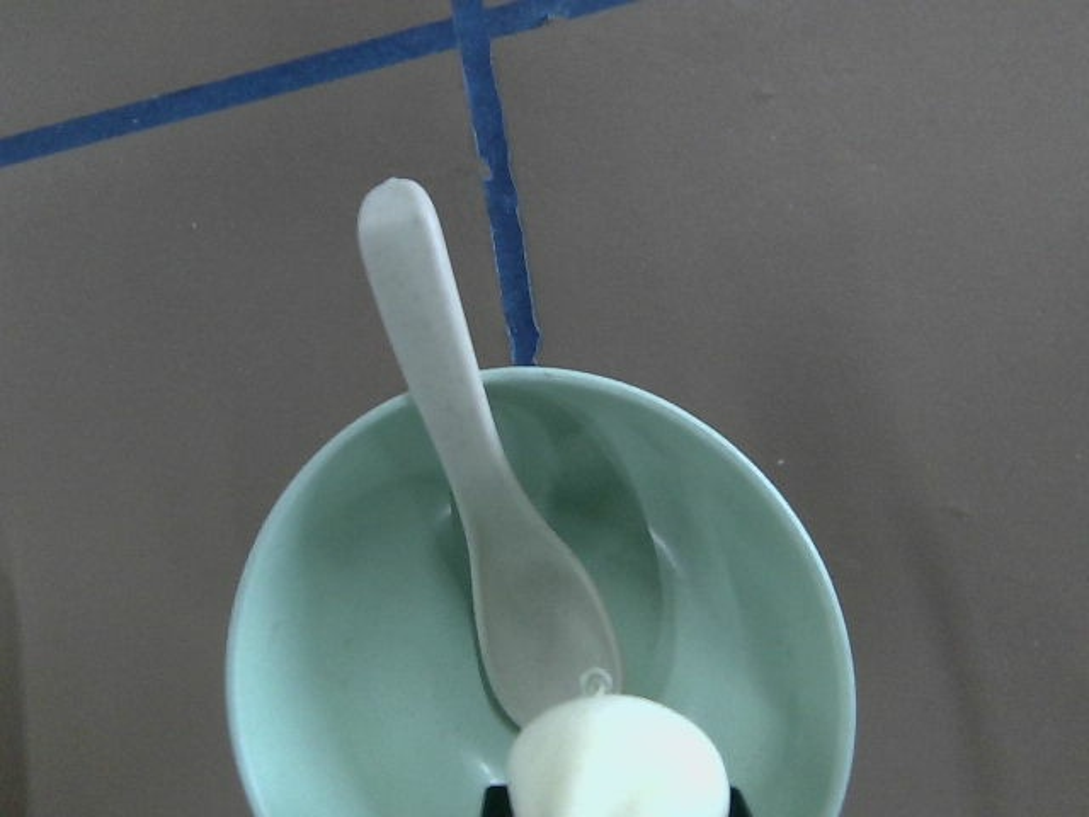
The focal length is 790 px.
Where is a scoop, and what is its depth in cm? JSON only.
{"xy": [613, 756], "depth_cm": 13.9}
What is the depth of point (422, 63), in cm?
23.9
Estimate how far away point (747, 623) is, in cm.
19.1
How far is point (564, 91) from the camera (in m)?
0.232
